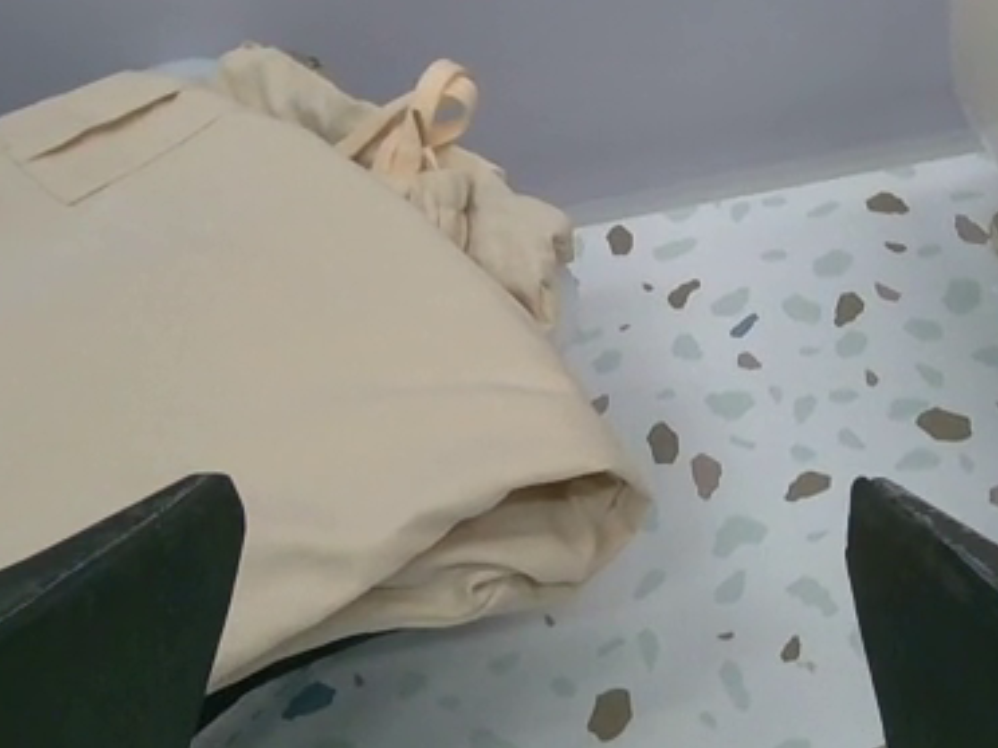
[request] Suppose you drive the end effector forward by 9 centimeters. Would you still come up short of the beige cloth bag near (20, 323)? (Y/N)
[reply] Y
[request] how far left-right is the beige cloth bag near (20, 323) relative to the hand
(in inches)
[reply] Left: 6.4 inches
